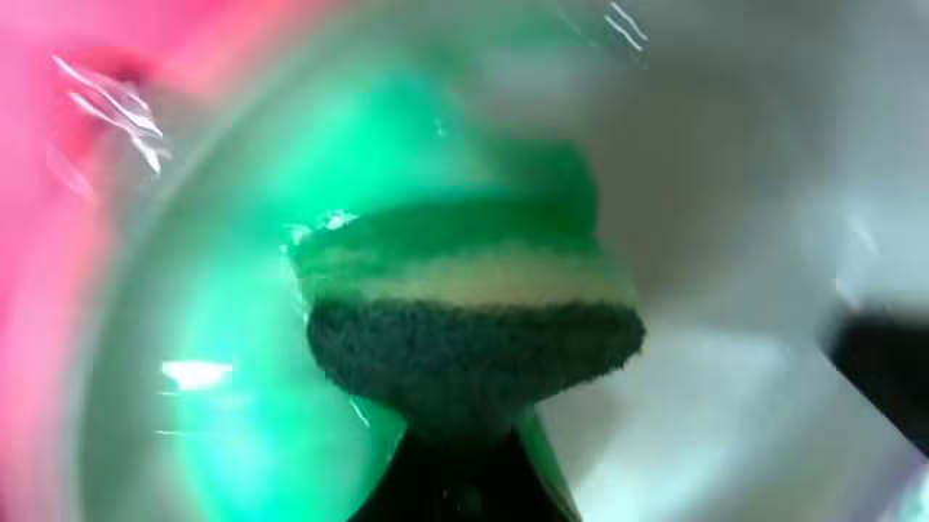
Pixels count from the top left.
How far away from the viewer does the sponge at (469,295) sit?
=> It's about 84 millimeters away.
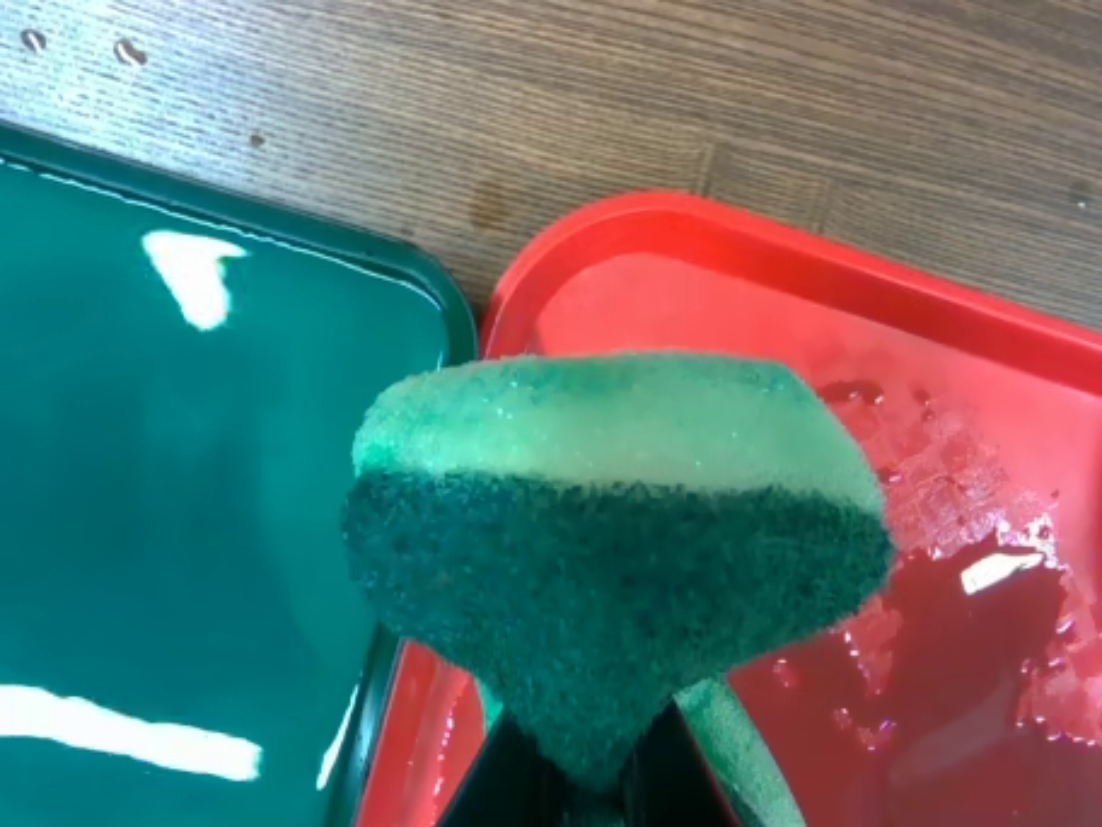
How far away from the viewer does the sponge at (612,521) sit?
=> It's about 67 millimeters away.
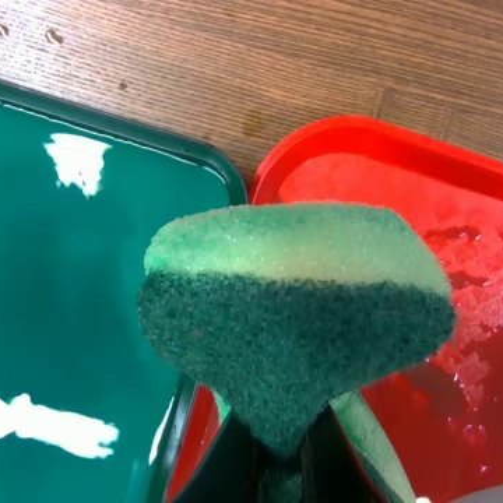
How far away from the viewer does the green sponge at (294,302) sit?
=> It's about 70 millimeters away.
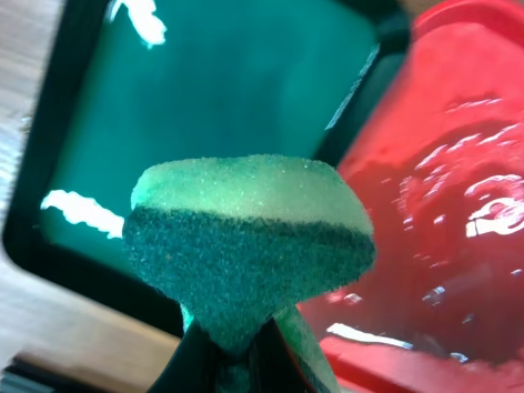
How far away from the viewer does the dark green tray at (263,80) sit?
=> It's about 241 millimeters away.
